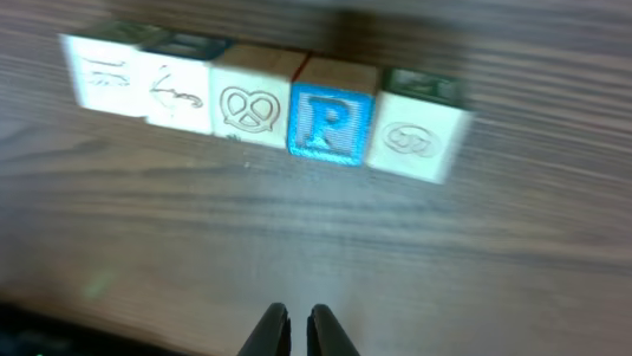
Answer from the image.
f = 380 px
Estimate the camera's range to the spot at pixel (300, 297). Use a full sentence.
Along the camera's viewing axis, the spot at pixel (300, 297) is 24.7 cm out.
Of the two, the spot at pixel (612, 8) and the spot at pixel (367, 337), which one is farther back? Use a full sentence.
In terms of distance to the camera, between the spot at pixel (612, 8) and the spot at pixel (367, 337) the larger belongs to the spot at pixel (367, 337).
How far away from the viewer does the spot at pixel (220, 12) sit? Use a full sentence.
The estimated depth of the spot at pixel (220, 12) from the camera is 15.6 cm.
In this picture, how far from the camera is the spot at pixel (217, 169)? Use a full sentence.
The camera is separated from the spot at pixel (217, 169) by 20.2 cm.
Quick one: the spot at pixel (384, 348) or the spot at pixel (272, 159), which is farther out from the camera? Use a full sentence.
Measured from the camera, the farther of the spot at pixel (272, 159) and the spot at pixel (384, 348) is the spot at pixel (384, 348).
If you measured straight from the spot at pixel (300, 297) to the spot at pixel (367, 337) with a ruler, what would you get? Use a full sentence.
A string stretched from the spot at pixel (300, 297) to the spot at pixel (367, 337) would measure 5.5 cm.
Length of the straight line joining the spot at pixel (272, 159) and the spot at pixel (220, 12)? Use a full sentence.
The distance separating the spot at pixel (272, 159) and the spot at pixel (220, 12) is roughly 7.0 cm.
